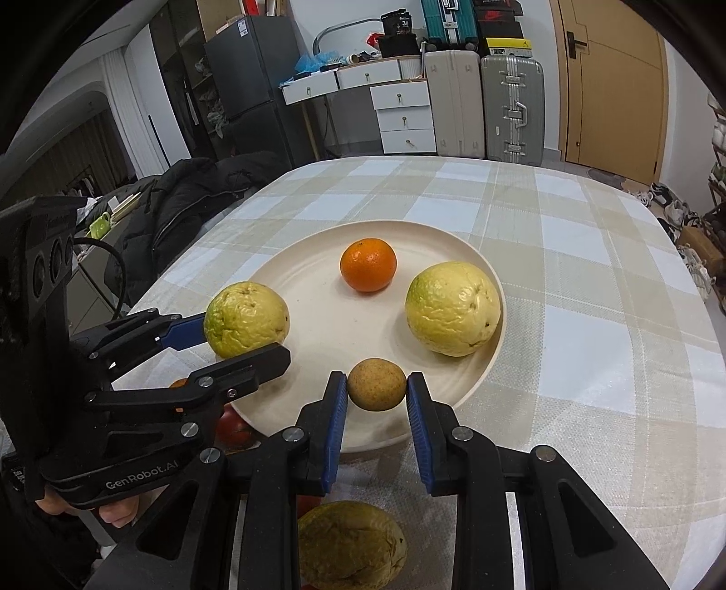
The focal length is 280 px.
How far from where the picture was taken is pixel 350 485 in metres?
0.128

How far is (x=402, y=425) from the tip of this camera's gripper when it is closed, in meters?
0.030

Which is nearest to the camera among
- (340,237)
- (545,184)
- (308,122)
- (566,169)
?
(340,237)

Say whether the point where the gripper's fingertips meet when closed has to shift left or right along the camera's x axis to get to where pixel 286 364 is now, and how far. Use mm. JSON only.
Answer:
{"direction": "left", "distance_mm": 49}

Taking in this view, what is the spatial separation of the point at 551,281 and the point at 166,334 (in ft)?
0.950

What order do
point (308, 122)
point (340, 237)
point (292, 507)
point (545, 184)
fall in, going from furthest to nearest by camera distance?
1. point (308, 122)
2. point (545, 184)
3. point (340, 237)
4. point (292, 507)

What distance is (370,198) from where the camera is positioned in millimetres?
352

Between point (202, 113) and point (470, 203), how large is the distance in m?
3.574

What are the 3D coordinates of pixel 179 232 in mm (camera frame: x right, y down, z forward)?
(-508, -212, 568)

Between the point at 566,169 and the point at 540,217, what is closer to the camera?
the point at 540,217

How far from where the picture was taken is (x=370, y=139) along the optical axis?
232.2 centimetres

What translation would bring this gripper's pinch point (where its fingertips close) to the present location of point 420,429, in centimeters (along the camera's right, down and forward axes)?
(1.3, 0.1, -4.4)

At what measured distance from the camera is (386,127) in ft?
5.519

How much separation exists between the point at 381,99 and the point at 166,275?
188.3 centimetres

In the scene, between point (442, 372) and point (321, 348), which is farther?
point (321, 348)

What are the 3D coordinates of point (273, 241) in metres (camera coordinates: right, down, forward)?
(-0.125, -0.088, 0.314)

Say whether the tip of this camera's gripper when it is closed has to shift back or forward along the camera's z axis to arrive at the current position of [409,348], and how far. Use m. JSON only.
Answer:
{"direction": "forward", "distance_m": 0.050}

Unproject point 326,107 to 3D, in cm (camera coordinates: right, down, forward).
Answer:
(-49.8, -204.9, 218.2)

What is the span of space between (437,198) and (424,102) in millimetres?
1696

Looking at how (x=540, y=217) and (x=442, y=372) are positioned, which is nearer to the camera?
(x=442, y=372)

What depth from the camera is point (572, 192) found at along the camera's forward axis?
1.036 ft

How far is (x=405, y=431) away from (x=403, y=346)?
5.9 centimetres

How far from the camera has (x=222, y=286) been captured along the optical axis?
10.58 inches

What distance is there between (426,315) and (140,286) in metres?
0.749

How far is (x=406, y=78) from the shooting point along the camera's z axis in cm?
136.1

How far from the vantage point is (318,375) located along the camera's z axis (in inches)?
6.96

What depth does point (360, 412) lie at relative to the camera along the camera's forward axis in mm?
155
